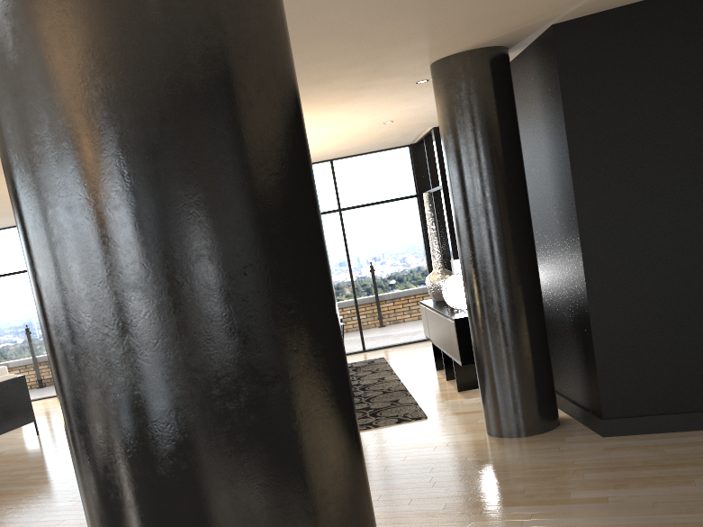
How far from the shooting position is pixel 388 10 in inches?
168

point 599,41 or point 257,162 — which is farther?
point 599,41

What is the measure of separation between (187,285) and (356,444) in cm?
76

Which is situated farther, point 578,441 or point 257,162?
point 578,441

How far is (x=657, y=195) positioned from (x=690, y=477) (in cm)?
180

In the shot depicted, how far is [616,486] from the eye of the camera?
4453mm

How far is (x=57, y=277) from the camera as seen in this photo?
2.08 meters

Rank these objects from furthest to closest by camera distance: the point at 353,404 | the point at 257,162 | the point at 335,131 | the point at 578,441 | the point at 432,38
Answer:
1. the point at 335,131
2. the point at 578,441
3. the point at 432,38
4. the point at 353,404
5. the point at 257,162

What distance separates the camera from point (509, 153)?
572cm

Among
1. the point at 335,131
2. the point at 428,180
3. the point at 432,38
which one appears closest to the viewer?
the point at 432,38

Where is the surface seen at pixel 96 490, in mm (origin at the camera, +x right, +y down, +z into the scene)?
(-707, 626, 2121)

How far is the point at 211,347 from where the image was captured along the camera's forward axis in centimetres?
211

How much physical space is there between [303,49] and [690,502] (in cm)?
324

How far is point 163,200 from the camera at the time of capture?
208 cm

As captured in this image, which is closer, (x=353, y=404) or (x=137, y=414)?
(x=137, y=414)

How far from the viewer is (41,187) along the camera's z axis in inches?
81.5

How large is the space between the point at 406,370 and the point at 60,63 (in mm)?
7593

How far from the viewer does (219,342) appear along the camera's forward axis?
2116 millimetres

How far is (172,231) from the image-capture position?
2.09 meters

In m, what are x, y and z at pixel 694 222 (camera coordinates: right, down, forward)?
(2.15, -0.25, 5.17)

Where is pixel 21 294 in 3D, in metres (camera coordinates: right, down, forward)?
(-5.18, 0.47, 12.31)

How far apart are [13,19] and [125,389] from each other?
0.97m

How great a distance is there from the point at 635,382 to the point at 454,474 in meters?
1.37
